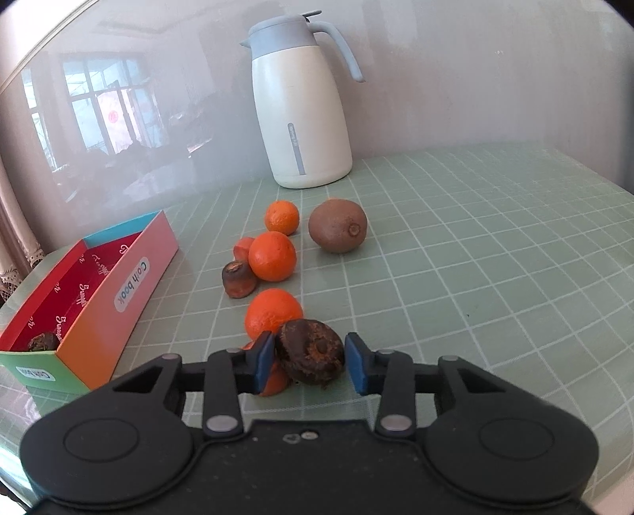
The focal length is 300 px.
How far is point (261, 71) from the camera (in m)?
0.34
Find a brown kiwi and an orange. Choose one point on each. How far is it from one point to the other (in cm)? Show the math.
Brown kiwi: at (337, 224), depth: about 23.9 cm
Orange: at (272, 252), depth: about 23.0 cm
Gap across the image: about 5.8 cm
Depth gap = 23.9 - 23.0 = 0.9 cm
Distance = sqrt(gap across the image^2 + depth gap^2) = sqrt(5.8^2 + 0.9^2) = 5.9 cm
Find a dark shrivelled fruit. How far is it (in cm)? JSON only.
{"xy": [309, 349], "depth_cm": 14.0}
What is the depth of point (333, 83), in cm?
35.7
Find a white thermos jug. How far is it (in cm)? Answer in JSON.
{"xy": [298, 102], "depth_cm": 34.5}
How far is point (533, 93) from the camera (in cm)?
39.7
